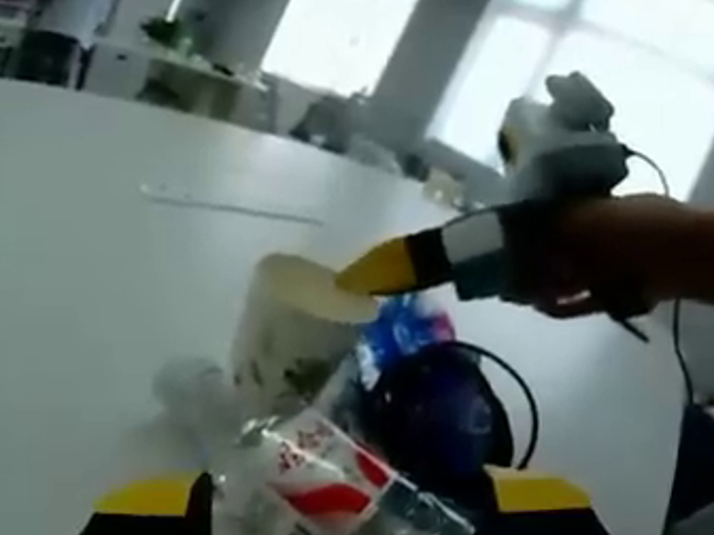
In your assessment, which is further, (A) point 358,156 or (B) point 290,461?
(A) point 358,156

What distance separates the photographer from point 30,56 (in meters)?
1.88

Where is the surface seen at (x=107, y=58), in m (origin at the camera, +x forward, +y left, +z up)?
(2.376, 1.593, 1.387)

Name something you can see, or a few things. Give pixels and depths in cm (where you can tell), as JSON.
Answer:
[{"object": "pale paper cup", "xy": [290, 325], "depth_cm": 20.3}, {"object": "clear water bottle", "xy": [353, 523]}, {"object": "cable", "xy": [445, 410]}, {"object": "blue packet", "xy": [402, 332], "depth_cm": 33.5}]

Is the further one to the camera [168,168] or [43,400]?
[168,168]

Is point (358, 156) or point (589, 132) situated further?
point (358, 156)

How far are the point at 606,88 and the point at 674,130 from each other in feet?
1.60

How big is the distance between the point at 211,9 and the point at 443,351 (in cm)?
614.5

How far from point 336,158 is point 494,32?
7.039 feet

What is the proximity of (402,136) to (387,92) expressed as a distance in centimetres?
41.4

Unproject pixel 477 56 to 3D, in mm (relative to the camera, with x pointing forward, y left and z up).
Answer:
(2785, -838, 1451)

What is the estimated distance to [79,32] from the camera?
195.2cm

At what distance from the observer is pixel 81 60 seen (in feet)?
7.43

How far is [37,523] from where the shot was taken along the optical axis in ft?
0.39

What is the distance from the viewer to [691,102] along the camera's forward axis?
1896 mm

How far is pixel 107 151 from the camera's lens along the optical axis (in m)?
0.52

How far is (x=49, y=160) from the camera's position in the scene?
1.357 ft

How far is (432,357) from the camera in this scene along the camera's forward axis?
0.29 metres
